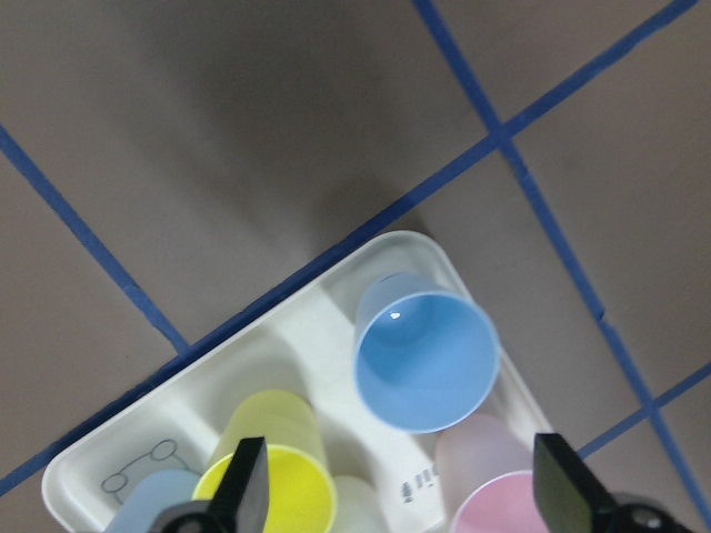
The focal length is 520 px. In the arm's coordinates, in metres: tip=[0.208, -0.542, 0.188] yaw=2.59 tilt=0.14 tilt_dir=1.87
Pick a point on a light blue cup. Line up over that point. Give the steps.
Light blue cup: pixel (428, 349)
Where the gripper would land: (362, 340)
Offset right in the picture: about 0.046 m
Offset up in the picture: about -0.027 m
Picture right, in the arm's axes = (cos(yaw), sin(yaw)) = (cos(2.59), sin(2.59)) = (-0.852, 0.524)
Picture up, in the arm's axes = (-sin(yaw), cos(yaw)) = (-0.524, -0.852)
Move = offset right * picture right + offset up * picture up = 0.046 * (-0.852, 0.524) + (-0.027) * (-0.524, -0.852) = (-0.025, 0.047) m
Goal = tip + move = (0.208, -0.542) + (-0.025, 0.047) = (0.183, -0.495) m
Length of the move = sqrt((-0.025)^2 + 0.047^2) = 0.053 m
Already lined up (within 0.02 m)? 0.053 >= 0.02, so no
